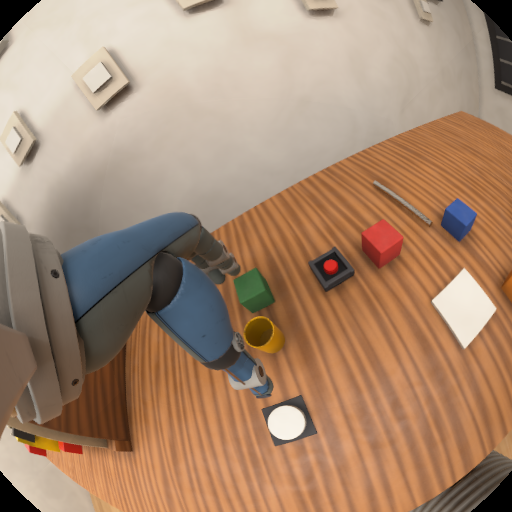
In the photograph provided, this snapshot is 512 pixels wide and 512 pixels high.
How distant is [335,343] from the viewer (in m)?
0.271

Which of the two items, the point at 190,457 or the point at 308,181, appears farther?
the point at 308,181

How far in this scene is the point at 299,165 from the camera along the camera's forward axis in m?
1.011

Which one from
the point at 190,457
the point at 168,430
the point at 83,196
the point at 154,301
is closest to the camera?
the point at 154,301

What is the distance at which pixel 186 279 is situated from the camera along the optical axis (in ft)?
0.367

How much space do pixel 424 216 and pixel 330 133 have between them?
0.861 meters

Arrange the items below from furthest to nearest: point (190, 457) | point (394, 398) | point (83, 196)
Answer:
point (83, 196), point (190, 457), point (394, 398)

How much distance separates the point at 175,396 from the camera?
1.034 feet

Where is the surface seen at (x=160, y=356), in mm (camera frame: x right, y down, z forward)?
(-221, 233, 391)

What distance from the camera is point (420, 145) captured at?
0.428 meters

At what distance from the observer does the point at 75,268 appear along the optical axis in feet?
0.191

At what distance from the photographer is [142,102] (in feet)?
1.893

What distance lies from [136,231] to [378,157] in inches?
25.08

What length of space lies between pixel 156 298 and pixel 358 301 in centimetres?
29.7

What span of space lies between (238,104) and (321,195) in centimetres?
62.1

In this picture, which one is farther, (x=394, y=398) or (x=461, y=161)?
(x=461, y=161)

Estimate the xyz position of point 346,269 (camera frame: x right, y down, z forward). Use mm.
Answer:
(151, 23, 313)

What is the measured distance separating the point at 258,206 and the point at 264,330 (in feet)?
1.168

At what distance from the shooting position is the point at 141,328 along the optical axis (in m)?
0.473

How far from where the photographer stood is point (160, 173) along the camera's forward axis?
82.6 cm

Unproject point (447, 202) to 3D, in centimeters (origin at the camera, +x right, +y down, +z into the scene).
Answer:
(43.0, -12.0, 29.5)

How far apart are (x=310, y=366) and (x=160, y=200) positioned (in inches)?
38.24

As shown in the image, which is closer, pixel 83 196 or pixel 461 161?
pixel 461 161
